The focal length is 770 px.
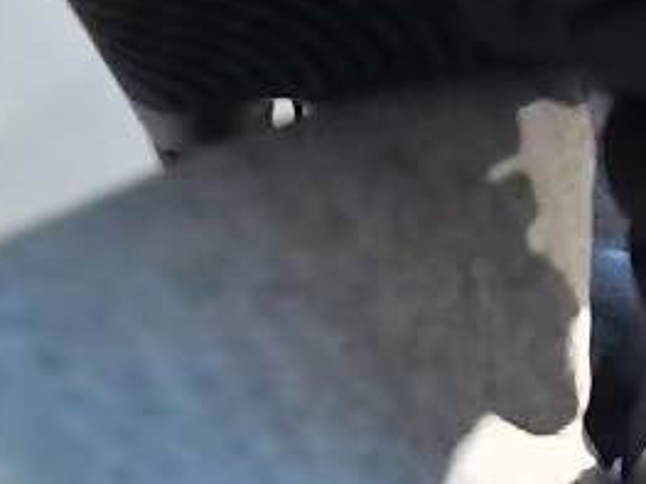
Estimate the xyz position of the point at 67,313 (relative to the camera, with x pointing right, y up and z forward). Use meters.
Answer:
(-0.020, -0.006, 0.065)

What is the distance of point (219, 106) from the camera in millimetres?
94

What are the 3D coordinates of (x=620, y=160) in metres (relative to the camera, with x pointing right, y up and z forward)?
(0.026, 0.007, 0.067)

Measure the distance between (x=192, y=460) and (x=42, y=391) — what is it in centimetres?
1.4

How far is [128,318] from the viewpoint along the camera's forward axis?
0.068m

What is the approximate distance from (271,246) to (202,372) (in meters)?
0.015

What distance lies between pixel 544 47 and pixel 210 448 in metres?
0.044

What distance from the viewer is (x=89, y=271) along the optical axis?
0.067 meters

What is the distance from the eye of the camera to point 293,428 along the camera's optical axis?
0.075 meters

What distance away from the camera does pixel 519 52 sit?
0.219 feet

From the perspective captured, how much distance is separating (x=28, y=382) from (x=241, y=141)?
0.031 metres

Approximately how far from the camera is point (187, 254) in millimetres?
72

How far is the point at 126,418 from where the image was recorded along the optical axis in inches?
2.58

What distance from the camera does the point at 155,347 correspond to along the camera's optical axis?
69 millimetres

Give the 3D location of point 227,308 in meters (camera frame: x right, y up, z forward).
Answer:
(-0.009, -0.006, 0.074)

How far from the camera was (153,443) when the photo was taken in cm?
6.6
